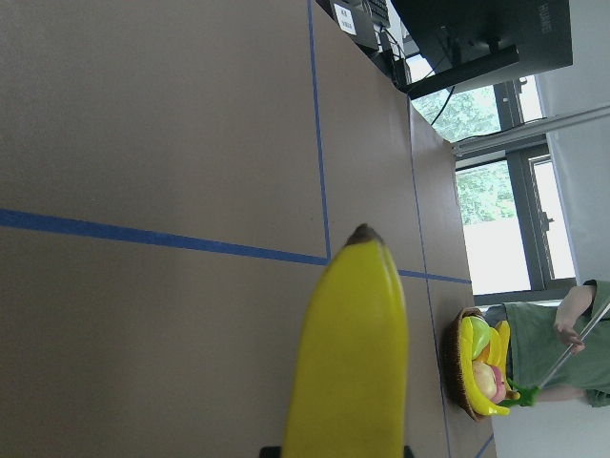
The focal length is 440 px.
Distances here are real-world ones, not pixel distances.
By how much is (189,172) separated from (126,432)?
0.207m

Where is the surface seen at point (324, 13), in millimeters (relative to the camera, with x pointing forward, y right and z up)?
(681, 30, 334)

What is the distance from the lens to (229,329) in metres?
0.394

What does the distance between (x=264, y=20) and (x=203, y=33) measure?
0.413 feet

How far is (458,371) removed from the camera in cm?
86.0

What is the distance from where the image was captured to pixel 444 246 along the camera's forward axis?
1.053m

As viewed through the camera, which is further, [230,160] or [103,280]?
[230,160]

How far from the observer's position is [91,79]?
12.46 inches

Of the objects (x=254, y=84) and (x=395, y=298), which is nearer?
(x=395, y=298)

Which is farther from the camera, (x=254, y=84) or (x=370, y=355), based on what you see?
(x=254, y=84)

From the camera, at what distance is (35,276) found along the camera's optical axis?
26.2cm

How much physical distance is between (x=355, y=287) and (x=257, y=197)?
1.119ft

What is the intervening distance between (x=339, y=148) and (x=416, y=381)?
0.420 m

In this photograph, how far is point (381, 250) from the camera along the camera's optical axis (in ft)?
0.451

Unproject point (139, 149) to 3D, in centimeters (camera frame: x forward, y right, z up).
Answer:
(34.3, -12.8, 6.3)

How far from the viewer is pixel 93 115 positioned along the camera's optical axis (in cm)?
31.4

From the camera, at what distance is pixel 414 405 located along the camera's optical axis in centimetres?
73.4
